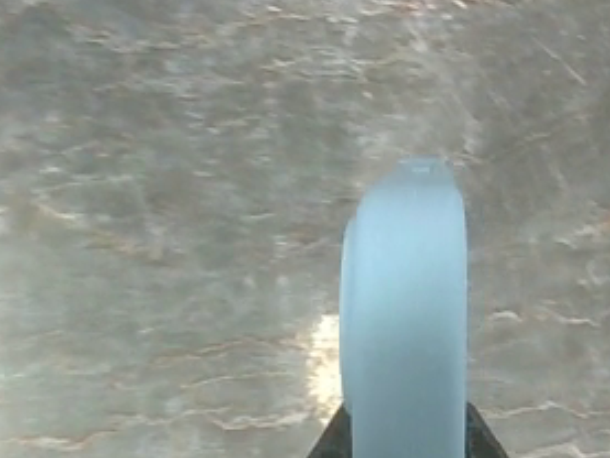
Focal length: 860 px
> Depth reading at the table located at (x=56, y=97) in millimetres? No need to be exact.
327 millimetres, roughly.
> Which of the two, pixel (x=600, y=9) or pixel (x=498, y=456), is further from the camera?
The more distant is pixel (x=600, y=9).
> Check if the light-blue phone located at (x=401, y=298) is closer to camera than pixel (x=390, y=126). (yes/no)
Yes
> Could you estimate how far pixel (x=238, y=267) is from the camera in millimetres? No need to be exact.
It's roughly 335 millimetres from the lens.
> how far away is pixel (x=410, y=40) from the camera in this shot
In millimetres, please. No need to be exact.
Estimated at 336 millimetres.
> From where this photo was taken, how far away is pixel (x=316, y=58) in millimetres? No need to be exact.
Close to 334 millimetres.
